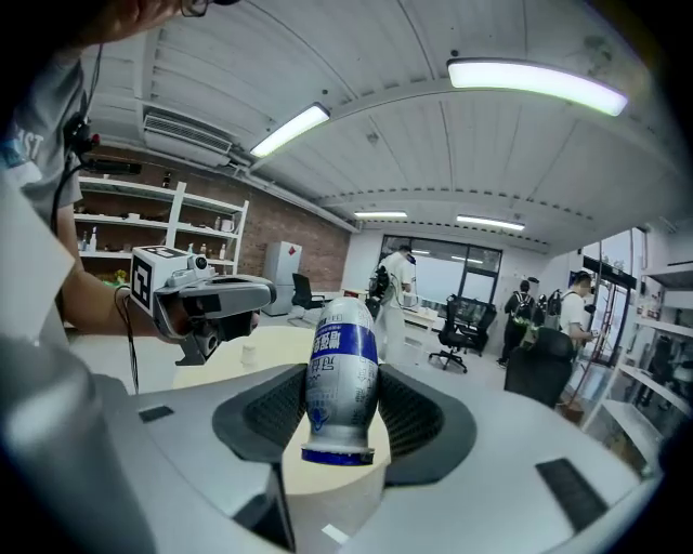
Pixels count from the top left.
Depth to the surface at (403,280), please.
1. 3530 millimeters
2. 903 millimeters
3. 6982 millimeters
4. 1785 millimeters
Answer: 4
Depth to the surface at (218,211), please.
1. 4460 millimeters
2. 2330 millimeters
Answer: 2
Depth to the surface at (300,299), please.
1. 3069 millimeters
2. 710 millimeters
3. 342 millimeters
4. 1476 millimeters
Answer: 1
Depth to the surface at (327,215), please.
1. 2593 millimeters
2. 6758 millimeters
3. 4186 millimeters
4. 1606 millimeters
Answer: 3
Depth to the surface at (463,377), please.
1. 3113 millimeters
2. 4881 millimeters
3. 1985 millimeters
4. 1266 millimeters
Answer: 3
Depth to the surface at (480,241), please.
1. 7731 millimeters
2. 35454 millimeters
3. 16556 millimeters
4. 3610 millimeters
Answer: 4
